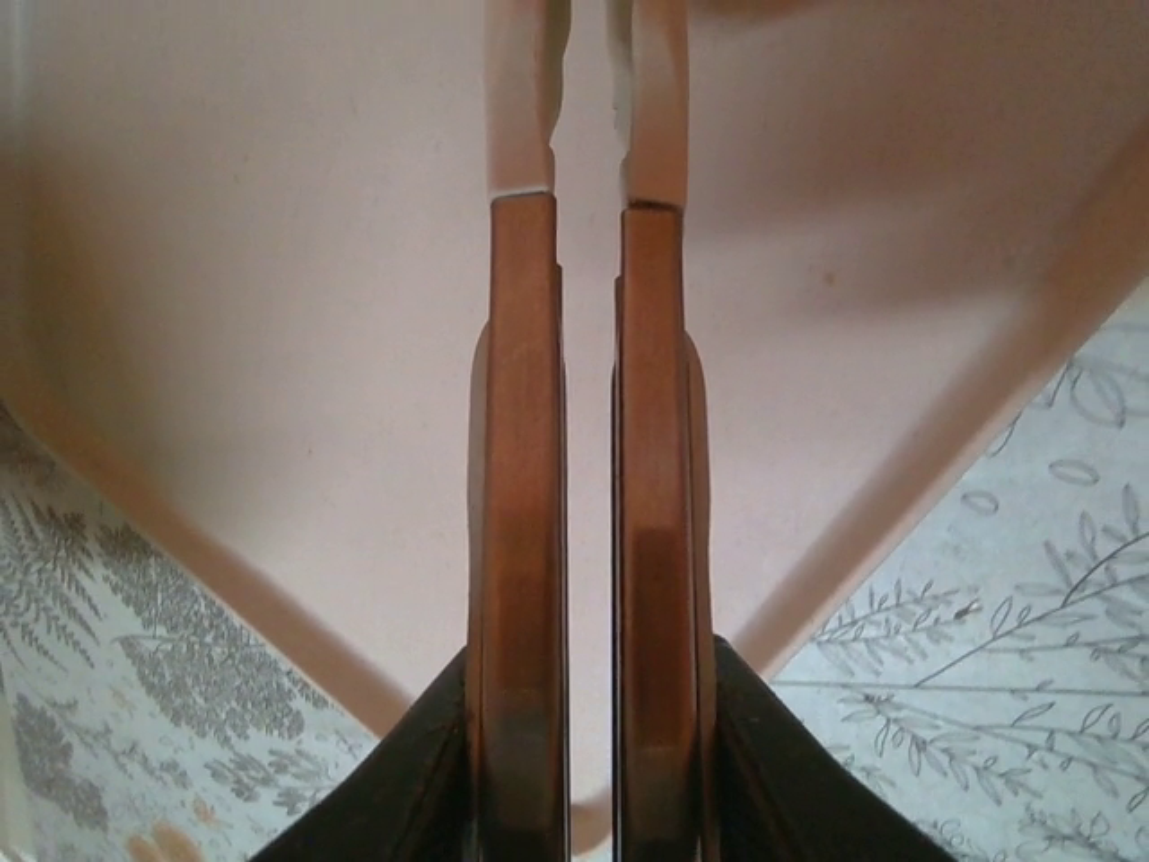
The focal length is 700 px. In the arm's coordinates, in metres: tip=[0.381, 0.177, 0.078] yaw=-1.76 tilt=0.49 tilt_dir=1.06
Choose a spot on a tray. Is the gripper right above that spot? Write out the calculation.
Tray: at (270, 270)
Spot straight below the gripper: (723, 501)
Error right in the image ≈ -0.124 m
Error up in the image ≈ 0.047 m
Image right, in the arm's axes = (cos(yaw), sin(yaw)) = (cos(-1.76), sin(-1.76)) = (-0.188, -0.982)
Image up, in the arm's axes = (-sin(yaw), cos(yaw)) = (0.982, -0.188)
Move = error right × image right + error up × image up = -0.124 × (-0.188, -0.982) + 0.047 × (0.982, -0.188) = (0.069, 0.113) m
Target = tip + move = (0.381, 0.177) + (0.069, 0.113) = (0.450, 0.290) m
Length of the move = √(0.069² + 0.113²) = 0.132 m
Lined up (within 0.02 m)? 0.132 ≥ 0.02, so no
